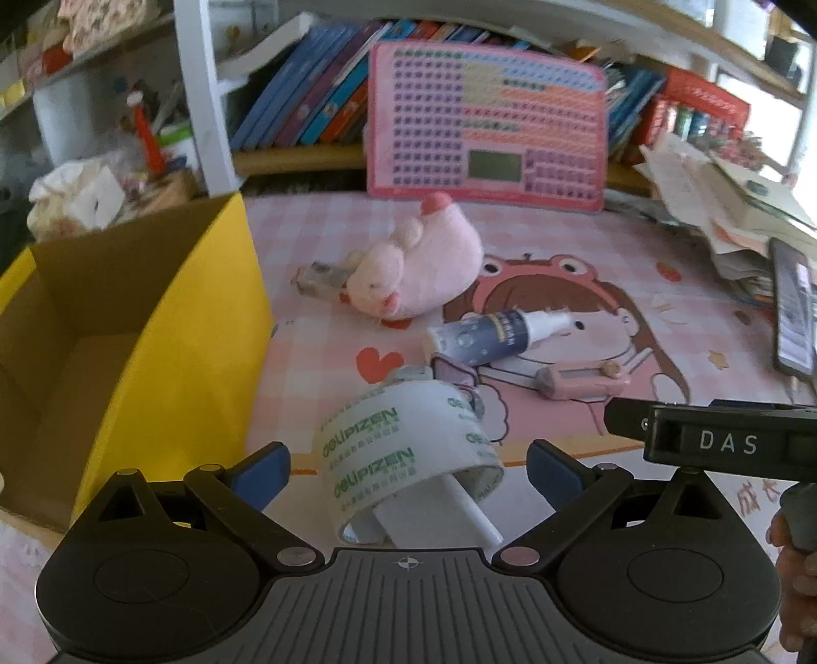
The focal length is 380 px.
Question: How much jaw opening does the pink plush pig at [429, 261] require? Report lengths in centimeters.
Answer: 6

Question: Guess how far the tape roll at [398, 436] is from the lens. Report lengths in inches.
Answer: 6

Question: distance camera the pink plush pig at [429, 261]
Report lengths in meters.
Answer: 0.27

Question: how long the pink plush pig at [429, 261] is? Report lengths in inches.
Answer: 4

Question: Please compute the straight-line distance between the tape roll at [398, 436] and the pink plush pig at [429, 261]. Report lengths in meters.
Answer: 0.16

